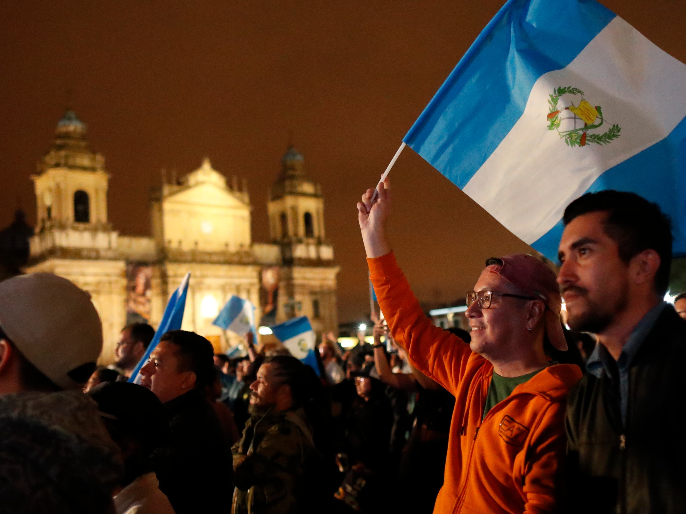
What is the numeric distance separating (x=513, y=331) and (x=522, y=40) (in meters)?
1.87

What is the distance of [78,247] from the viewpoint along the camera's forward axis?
1973 inches

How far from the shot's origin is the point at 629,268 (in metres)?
2.08

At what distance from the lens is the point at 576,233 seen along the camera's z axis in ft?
7.08

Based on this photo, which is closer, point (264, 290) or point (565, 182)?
point (565, 182)

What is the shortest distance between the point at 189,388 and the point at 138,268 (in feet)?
163

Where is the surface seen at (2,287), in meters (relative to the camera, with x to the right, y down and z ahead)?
(-0.95, 0.09, 1.93)

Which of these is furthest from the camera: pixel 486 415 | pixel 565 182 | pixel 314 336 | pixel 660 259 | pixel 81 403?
pixel 314 336

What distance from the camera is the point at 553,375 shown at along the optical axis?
2452mm

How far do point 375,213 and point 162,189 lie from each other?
55.2 meters

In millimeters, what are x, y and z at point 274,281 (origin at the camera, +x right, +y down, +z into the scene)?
(-5742, 2073, 57206)

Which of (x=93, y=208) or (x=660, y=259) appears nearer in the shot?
(x=660, y=259)

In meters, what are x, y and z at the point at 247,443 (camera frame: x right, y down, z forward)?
(-0.58, 1.15, 4.16)

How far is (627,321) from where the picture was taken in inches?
80.0

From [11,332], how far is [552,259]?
2456 millimetres

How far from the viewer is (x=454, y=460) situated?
2.65 metres

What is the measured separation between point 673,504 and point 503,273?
1235 mm

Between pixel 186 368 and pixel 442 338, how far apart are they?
159 cm

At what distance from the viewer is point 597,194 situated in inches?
86.4

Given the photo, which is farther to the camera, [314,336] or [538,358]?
[314,336]

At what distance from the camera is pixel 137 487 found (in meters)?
2.69

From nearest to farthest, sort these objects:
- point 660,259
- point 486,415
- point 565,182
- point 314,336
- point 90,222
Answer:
point 660,259 → point 486,415 → point 565,182 → point 314,336 → point 90,222

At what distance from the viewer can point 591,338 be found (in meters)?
8.22
